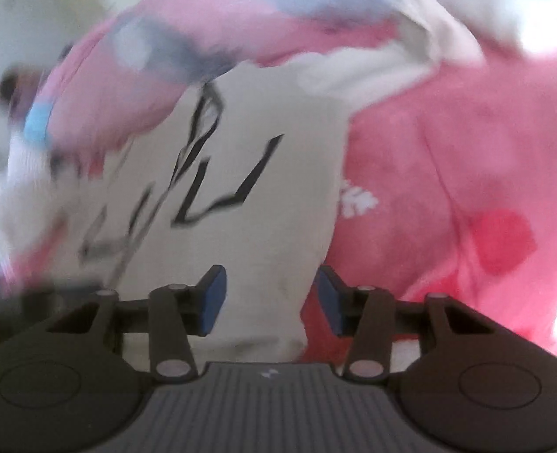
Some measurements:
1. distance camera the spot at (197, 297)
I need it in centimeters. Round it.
The spot at (197, 297) sits about 9 cm away.
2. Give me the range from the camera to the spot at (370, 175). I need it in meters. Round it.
0.23 m.
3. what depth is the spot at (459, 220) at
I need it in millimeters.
Depth: 169 mm.
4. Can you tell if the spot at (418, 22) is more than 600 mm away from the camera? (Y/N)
N
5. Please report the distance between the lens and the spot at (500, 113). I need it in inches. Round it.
Approximately 8 in.
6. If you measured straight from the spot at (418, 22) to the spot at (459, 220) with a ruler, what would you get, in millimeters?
That's roughly 258 mm.
